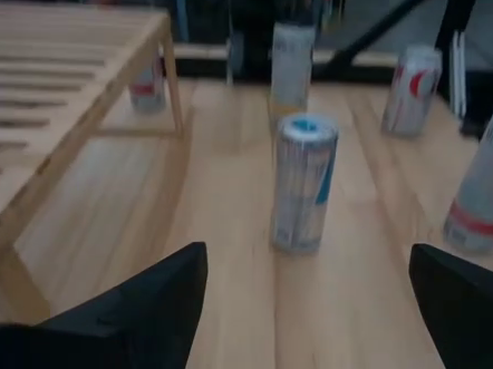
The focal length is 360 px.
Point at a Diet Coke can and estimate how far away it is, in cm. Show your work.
Location: (417, 74)
Opposite edges: (400, 135), (425, 46)
Size in pixels = √((425 − 400)² + (135 − 46)²) = 92 px
Actual size ≈ 13.2 cm
Depth = focal length × actual size ÷ size in pixels = 360 × 13.2 ÷ 92 = 51.7 cm
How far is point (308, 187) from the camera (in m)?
0.319
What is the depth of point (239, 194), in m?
0.445
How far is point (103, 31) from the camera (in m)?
0.369
